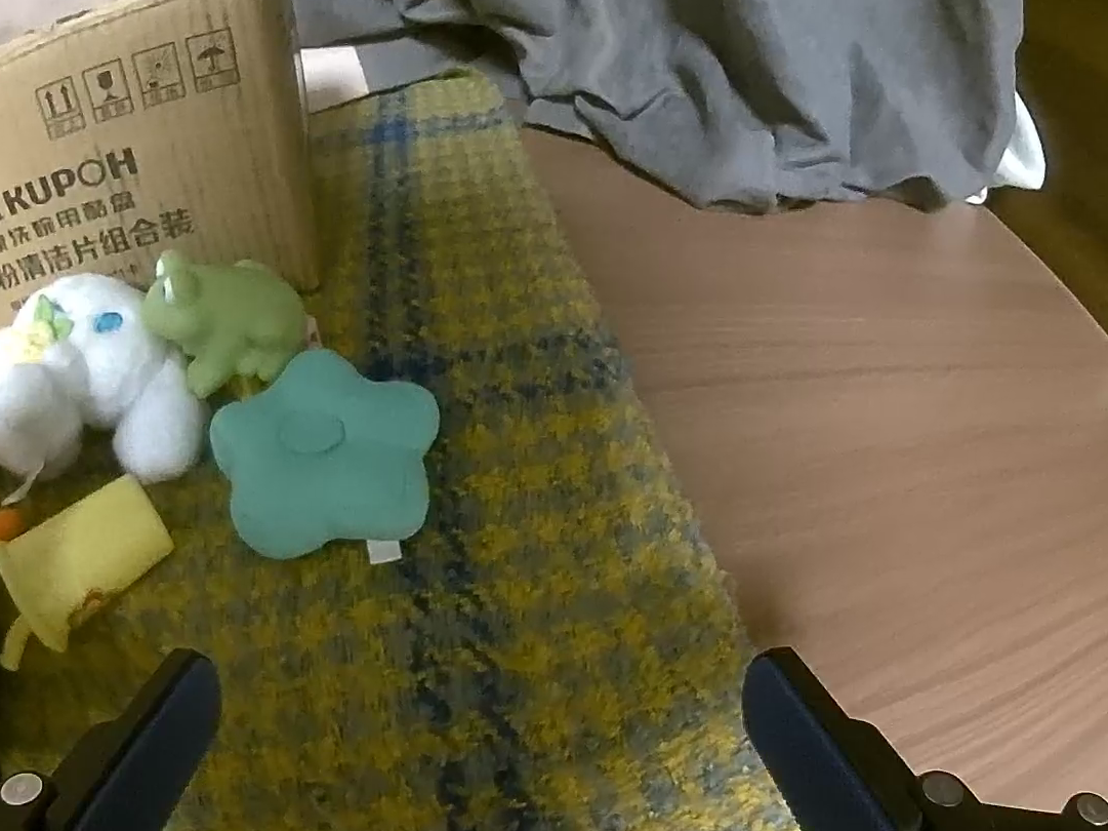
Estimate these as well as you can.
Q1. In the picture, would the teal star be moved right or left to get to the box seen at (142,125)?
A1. left

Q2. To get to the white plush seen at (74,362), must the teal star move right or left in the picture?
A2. left

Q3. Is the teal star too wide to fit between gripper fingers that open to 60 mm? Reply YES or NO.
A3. YES

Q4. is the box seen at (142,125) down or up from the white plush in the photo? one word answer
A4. up

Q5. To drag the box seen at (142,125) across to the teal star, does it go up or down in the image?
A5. down

